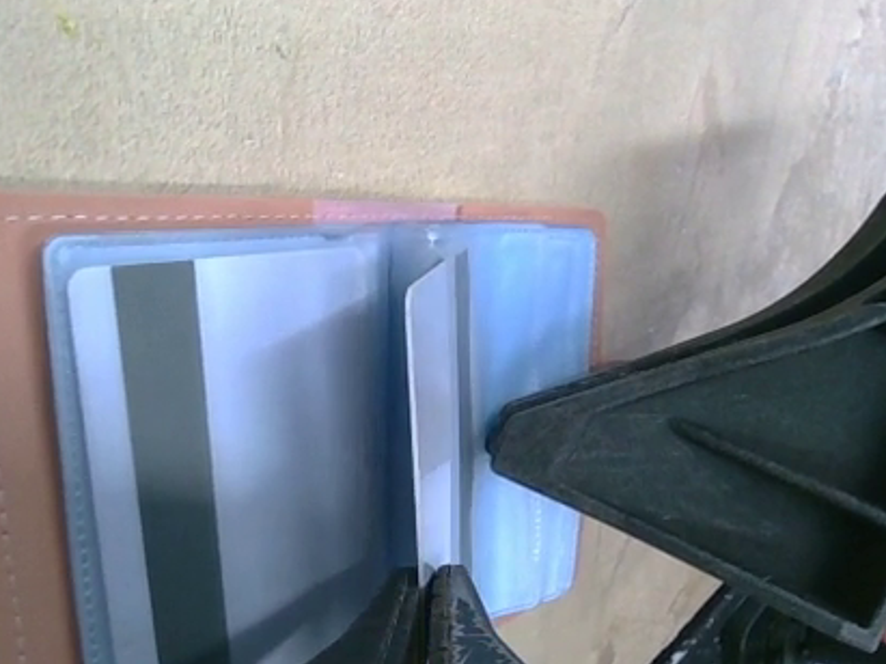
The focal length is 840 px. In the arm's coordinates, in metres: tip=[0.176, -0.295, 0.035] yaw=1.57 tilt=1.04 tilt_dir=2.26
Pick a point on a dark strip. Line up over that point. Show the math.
Dark strip: pixel (154, 294)
Where the gripper would land: (343, 556)
Gap right in the picture ≈ -0.037 m
Gap up in the picture ≈ 0.052 m
Picture right, in the arm's axes = (cos(yaw), sin(yaw)) = (cos(1.57), sin(1.57)) = (0.001, 1.000)
Picture up, in the arm's axes = (-sin(yaw), cos(yaw)) = (-1.000, 0.001)
Move = gap right × picture right + gap up × picture up = -0.037 × (0.001, 1.000) + 0.052 × (-1.000, 0.001) = (-0.052, -0.037) m
Target = tip + move = (0.176, -0.295) + (-0.052, -0.037) = (0.124, -0.332) m
Distance to move = √((-0.052)² + (-0.037)²) = 0.064 m
Lined up already (within 0.02 m)? 0.064 ≥ 0.02, so no
